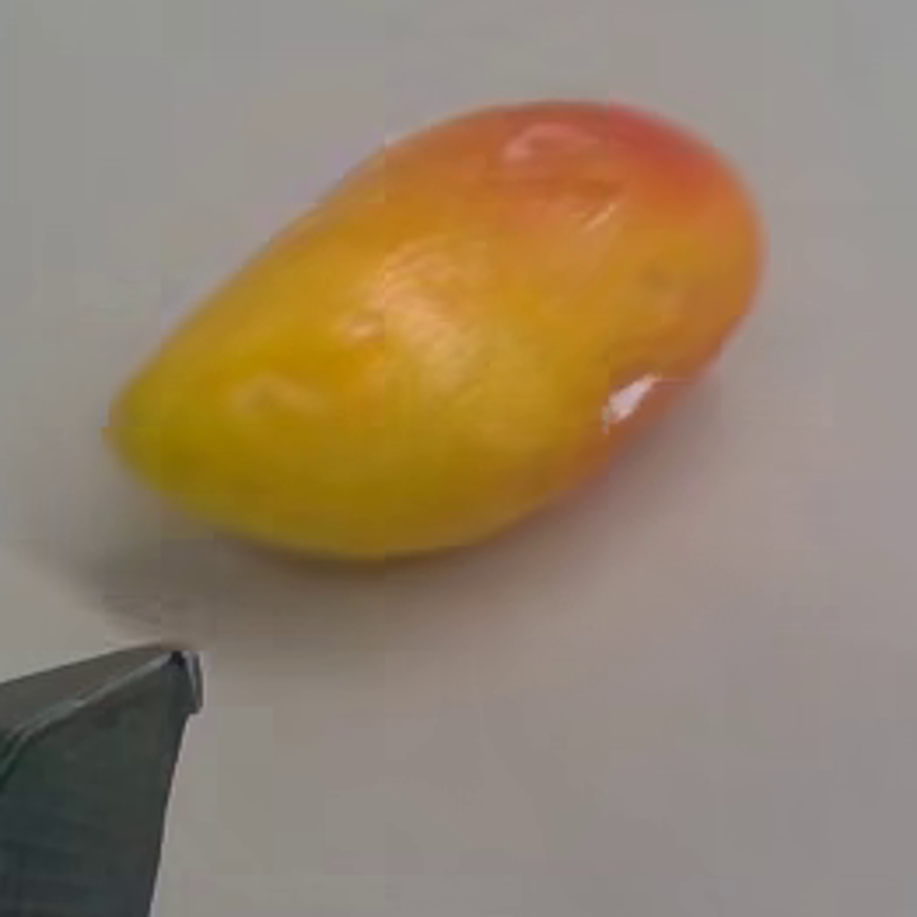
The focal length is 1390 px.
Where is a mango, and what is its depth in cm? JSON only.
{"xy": [442, 327], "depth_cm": 19.5}
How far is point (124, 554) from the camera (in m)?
0.216
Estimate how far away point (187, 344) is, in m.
0.191
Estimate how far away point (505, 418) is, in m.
0.199
